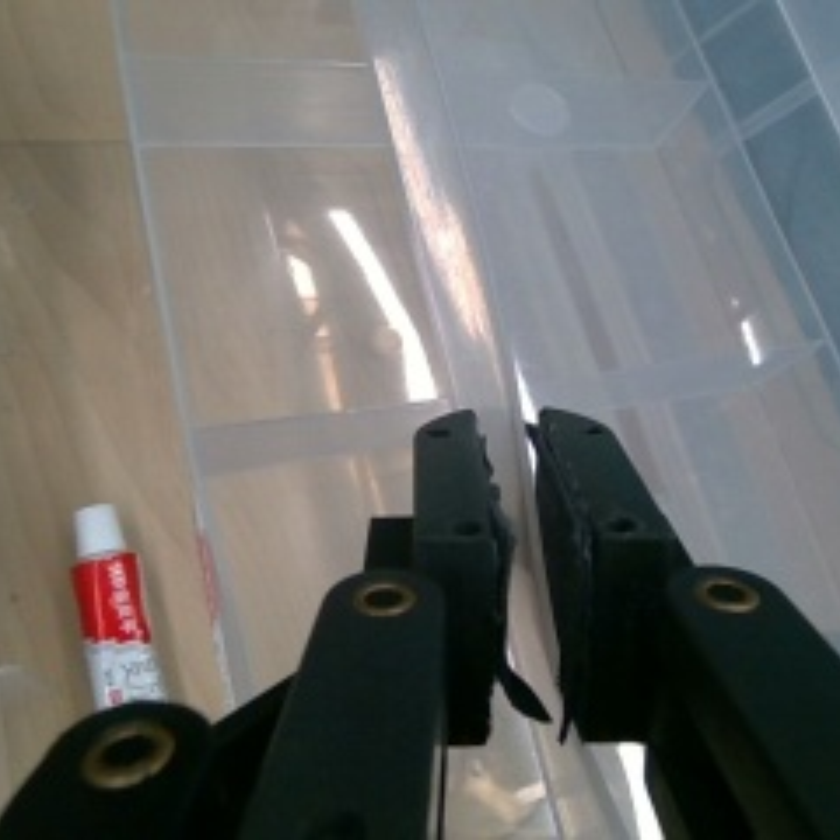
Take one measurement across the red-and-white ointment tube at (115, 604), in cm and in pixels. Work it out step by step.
True size ≈ 1.7 cm
Opposite edges: (83, 611), (141, 599)
Apparent size = √((141 − 83)² + (611 − 599)²) = 59 px
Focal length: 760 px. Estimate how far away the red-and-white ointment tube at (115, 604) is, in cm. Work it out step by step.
Depth = focal length × true size ÷ apparent size = 760 × 1.7 ÷ 59 = 21.9 cm
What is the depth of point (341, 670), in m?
0.06
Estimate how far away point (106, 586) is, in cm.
23.5
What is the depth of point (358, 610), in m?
0.07
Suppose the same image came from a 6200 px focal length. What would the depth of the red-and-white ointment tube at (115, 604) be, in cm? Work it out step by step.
Depth = focal length × true size ÷ apparent size = 6200 × 1.7 ÷ 59 = 178.6 cm
